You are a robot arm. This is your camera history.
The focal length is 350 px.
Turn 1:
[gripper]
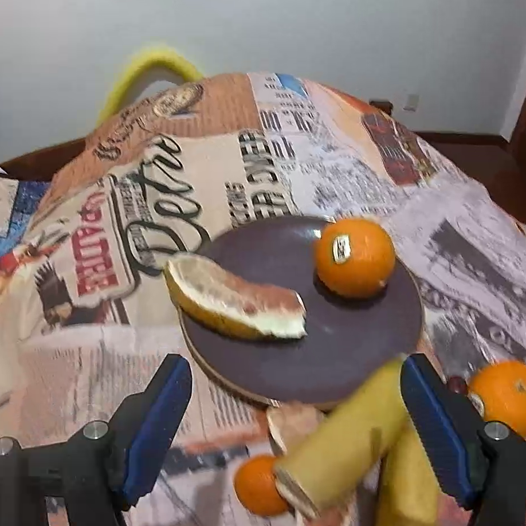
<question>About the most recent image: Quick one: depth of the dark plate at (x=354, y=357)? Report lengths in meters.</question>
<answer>Estimated at 0.257 meters.</answer>
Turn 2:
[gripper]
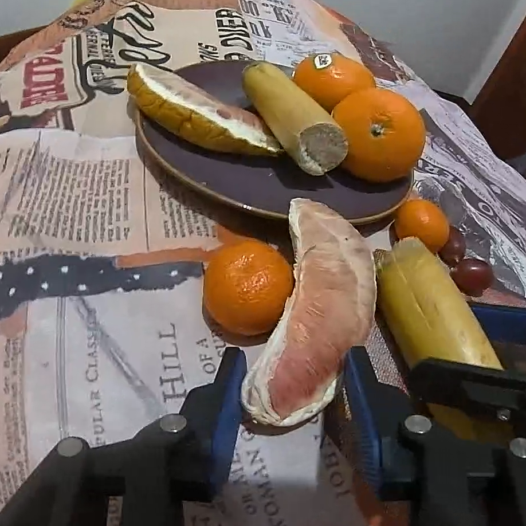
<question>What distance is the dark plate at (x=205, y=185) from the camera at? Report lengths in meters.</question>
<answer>Maybe 0.169 meters.</answer>
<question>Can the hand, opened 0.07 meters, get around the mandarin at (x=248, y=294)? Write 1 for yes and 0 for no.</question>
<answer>1</answer>
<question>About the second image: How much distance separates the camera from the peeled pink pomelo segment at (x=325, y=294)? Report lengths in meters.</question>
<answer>Maybe 0.132 meters.</answer>
